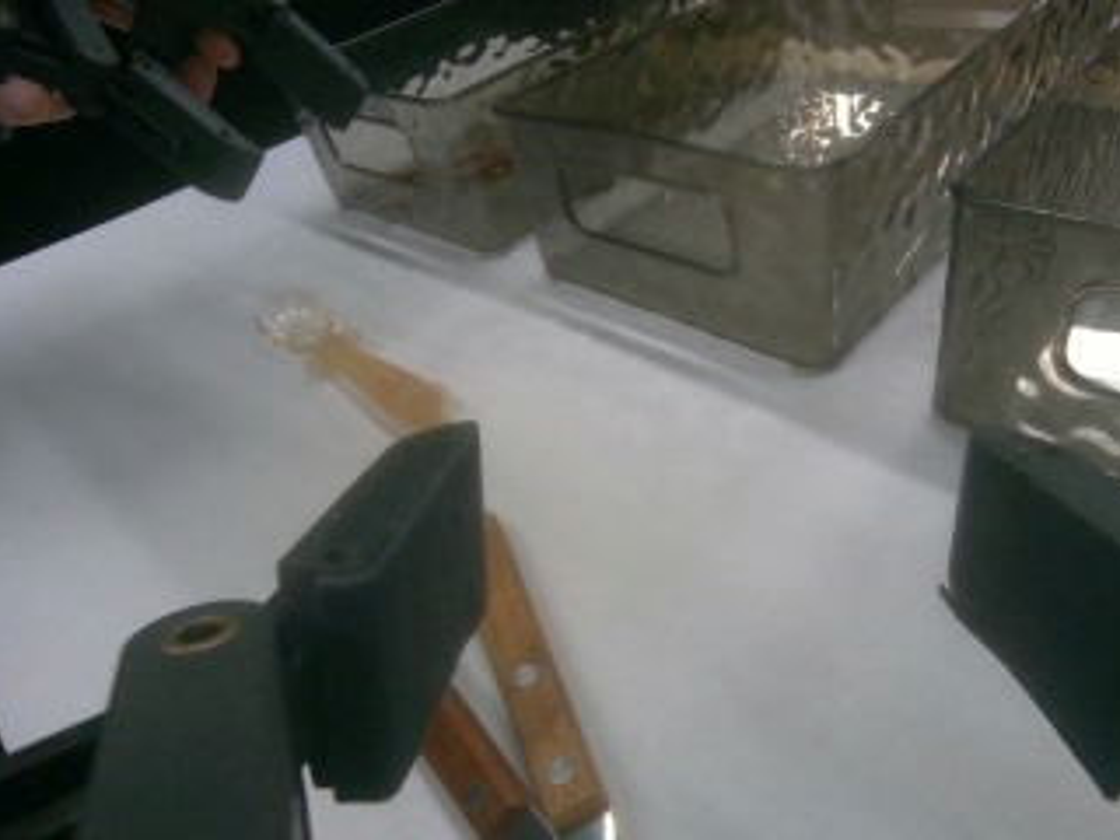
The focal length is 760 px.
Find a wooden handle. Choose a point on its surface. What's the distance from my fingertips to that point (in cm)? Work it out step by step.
Where the fingertips would meet: pixel (710, 464), depth: about 11.2 cm
Wooden handle: pixel (561, 761), depth: about 16.6 cm
Ahead = object depth - fingertip depth = 16.6 - 11.2 = 5.4 cm
Right of the fingertips: about -2.8 cm
Down from the fingertips: about 6.8 cm
Distance = sqrt(ahead^2 + right^2 + down^2) = sqrt(5.4^2 + (-2.8)^2 + 6.8^2) = 9.1 cm
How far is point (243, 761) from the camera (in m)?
0.05
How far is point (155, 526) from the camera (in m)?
0.26
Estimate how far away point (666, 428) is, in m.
0.26
